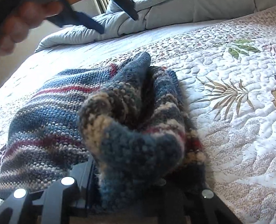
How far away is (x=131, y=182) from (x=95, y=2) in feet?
5.86

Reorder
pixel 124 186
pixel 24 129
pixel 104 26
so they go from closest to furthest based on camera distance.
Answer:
pixel 124 186
pixel 24 129
pixel 104 26

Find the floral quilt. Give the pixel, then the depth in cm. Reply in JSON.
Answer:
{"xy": [242, 124], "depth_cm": 16.8}

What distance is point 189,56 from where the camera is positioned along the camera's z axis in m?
0.33

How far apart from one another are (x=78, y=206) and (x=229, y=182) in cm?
13.4

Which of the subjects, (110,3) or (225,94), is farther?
(110,3)

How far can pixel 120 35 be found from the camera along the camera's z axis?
0.72 metres

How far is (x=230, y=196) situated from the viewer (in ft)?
0.37

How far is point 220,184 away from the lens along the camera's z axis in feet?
0.42

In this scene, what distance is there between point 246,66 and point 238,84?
6.5 cm

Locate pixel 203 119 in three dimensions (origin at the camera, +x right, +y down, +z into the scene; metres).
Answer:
(0.086, 0.010, 0.196)

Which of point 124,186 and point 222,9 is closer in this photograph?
point 124,186

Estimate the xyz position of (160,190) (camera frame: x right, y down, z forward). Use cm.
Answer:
(1.3, 3.9, 7.4)

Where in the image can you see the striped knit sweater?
(50, 124)

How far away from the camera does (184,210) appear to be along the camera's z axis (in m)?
0.07

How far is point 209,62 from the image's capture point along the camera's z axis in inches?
11.43

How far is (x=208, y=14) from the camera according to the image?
0.49 metres

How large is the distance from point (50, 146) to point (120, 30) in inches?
28.24

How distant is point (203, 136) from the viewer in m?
0.18
